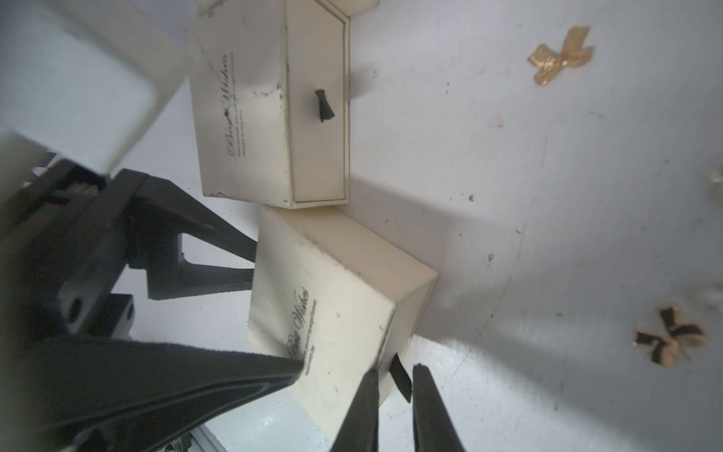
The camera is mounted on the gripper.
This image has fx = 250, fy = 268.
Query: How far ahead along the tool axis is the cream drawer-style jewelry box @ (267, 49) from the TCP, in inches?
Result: 2.2 in
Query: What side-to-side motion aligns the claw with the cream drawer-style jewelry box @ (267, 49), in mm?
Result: 46 mm to the left
